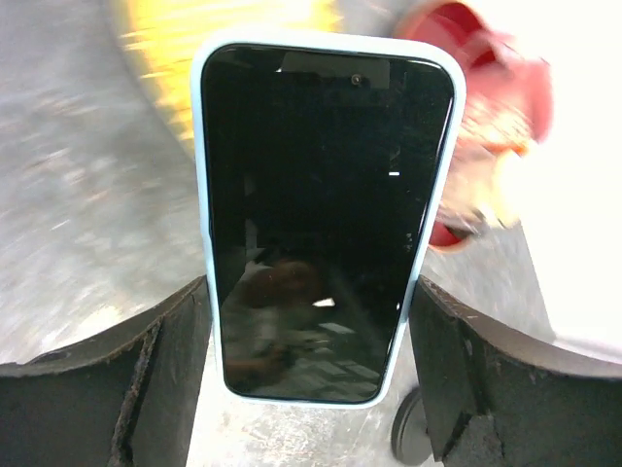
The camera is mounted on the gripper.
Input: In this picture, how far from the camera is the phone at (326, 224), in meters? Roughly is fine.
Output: 0.12
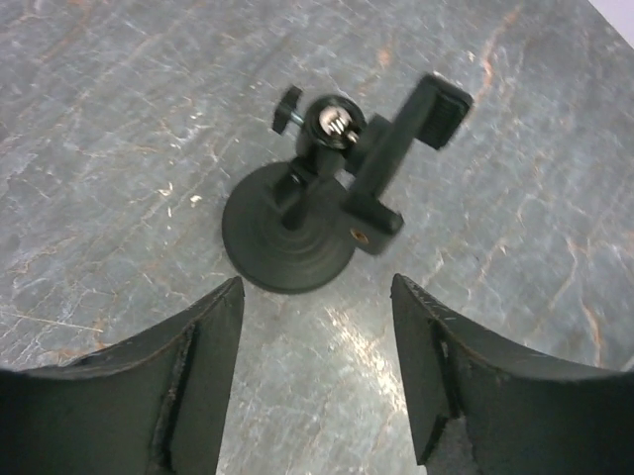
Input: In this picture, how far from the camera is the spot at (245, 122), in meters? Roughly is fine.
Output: 0.34
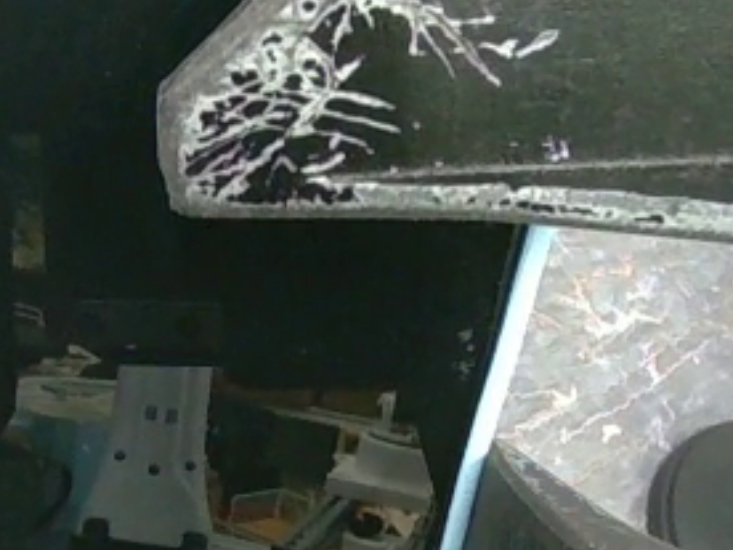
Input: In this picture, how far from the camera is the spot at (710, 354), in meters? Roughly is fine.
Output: 0.52
